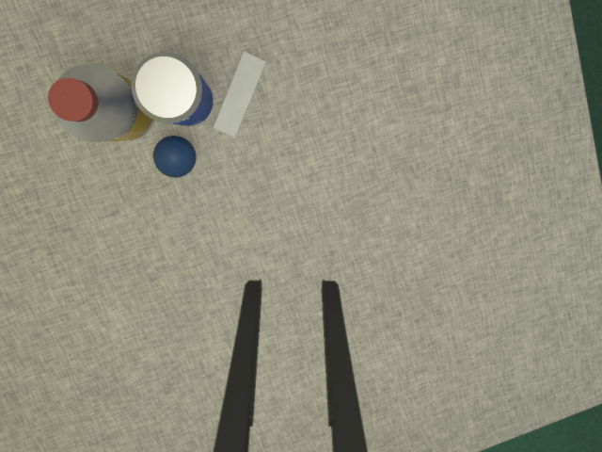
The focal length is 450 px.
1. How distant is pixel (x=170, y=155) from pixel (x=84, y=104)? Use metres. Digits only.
0.125
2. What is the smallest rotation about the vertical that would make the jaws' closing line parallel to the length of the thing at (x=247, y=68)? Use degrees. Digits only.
67
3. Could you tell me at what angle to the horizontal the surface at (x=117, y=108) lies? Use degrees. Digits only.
60
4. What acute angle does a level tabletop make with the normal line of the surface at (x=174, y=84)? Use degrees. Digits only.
90
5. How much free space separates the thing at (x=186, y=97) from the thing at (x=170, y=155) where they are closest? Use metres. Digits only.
0.011
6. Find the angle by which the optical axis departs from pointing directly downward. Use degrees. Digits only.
13
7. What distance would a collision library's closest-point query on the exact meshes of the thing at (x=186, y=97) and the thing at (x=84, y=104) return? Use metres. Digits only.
0.007
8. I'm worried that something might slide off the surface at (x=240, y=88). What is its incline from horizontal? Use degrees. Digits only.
0
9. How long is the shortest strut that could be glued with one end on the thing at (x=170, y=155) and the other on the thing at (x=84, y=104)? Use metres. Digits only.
0.017
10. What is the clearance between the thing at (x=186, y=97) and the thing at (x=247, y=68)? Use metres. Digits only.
0.009
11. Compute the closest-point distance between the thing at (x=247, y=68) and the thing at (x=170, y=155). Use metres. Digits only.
0.028
